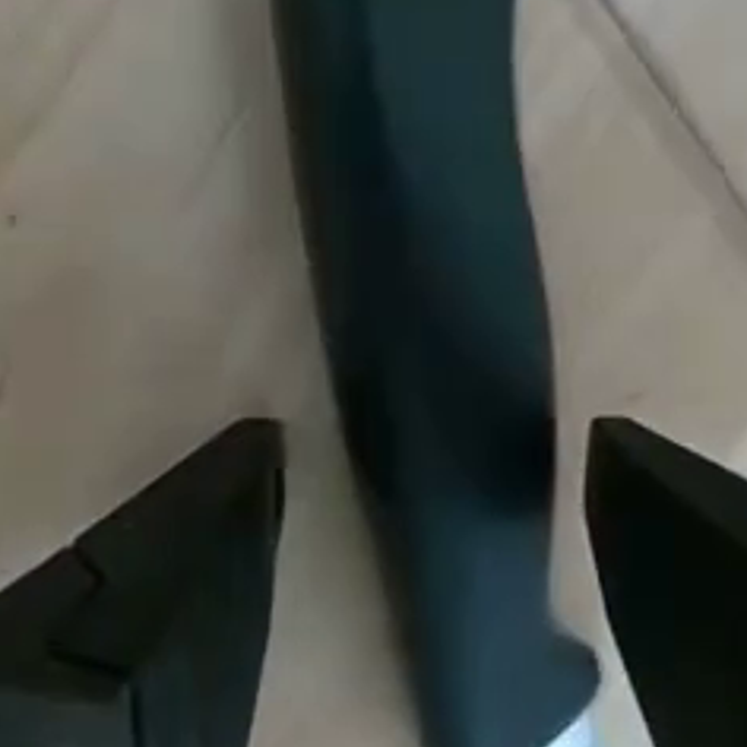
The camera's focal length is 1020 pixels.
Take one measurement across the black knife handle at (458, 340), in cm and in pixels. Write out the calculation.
True span ≈ 2.4 cm
Opposite edges: (328, 354), (548, 332)
Span in pixels = √((548 − 328)² + (354 − 332)²) = 221 px
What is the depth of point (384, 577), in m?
0.113
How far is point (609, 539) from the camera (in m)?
0.098
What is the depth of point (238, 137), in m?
0.097
